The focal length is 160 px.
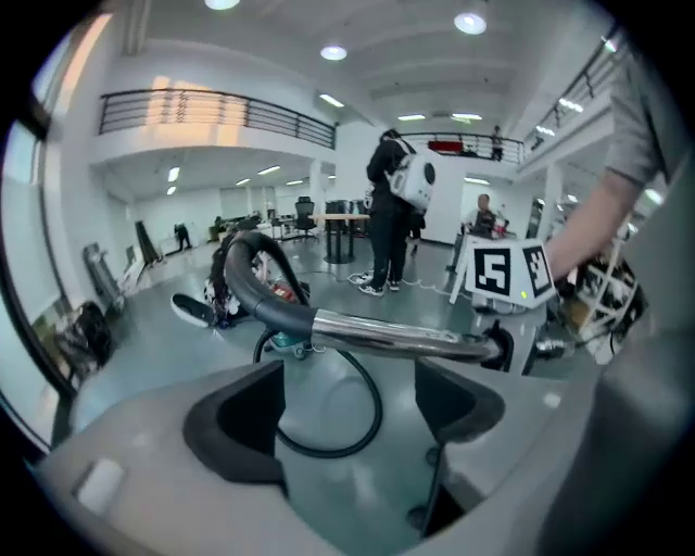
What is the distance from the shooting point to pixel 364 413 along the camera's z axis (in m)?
0.686

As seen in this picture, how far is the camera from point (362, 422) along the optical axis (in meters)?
0.641

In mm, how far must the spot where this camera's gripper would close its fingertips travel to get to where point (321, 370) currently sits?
954

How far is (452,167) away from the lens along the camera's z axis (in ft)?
11.069

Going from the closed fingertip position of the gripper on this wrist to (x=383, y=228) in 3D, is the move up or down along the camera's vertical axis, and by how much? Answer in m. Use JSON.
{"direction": "up", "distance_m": 0.532}

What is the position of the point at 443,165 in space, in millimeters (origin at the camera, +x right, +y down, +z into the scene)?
(2366, -3009, 3441)

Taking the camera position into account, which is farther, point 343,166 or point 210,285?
point 343,166

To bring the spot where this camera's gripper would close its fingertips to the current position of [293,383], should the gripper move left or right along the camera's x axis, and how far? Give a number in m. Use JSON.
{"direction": "left", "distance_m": 0.344}

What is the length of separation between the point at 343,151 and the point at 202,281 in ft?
16.616

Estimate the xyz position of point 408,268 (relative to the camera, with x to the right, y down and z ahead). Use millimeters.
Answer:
(887, -196, 2508)

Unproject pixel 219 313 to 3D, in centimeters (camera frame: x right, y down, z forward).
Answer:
(-110.0, 26.7, 114.2)

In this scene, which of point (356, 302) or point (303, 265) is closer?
point (356, 302)

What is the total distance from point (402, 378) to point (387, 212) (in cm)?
128.1

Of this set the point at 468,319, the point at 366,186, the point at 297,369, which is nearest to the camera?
the point at 297,369

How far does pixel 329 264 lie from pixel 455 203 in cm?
375.4

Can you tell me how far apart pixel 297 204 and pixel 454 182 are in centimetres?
407.4

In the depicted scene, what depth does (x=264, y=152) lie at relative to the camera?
3.018 metres

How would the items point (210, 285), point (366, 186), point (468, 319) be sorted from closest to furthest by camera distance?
point (210, 285) → point (468, 319) → point (366, 186)

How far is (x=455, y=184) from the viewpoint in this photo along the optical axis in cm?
351.0

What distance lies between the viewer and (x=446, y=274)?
2340 millimetres

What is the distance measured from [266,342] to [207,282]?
0.746 meters

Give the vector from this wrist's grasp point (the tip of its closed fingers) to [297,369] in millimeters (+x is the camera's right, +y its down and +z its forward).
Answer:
(-346, 489, 799)

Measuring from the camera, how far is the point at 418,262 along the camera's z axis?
2.832 m

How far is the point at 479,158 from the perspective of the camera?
3.944 meters

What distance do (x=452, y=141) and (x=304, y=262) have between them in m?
6.337

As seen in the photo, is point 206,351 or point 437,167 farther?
point 437,167

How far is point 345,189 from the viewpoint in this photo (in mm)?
4787
